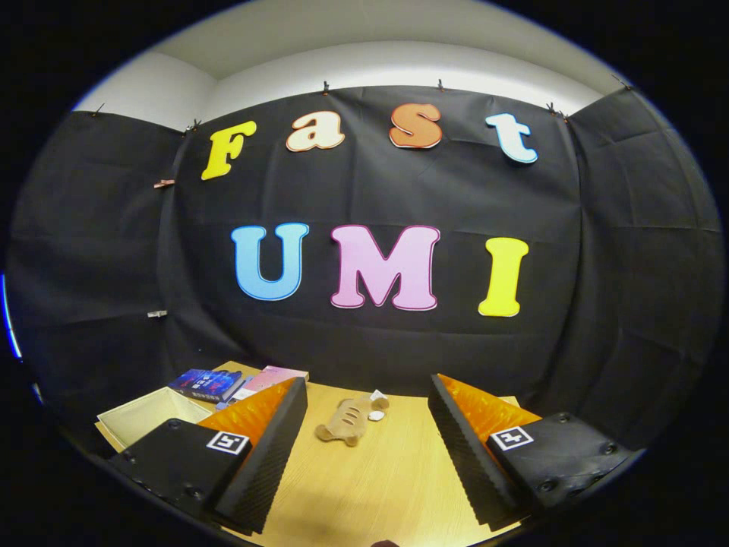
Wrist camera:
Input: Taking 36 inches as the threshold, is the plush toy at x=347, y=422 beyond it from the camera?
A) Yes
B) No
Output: B
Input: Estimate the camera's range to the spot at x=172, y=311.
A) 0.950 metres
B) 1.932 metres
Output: A
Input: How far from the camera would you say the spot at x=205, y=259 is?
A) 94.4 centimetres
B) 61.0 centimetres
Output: A
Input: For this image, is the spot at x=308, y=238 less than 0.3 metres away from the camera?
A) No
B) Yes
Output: A
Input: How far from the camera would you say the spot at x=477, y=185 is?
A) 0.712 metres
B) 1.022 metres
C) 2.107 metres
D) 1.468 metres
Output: A
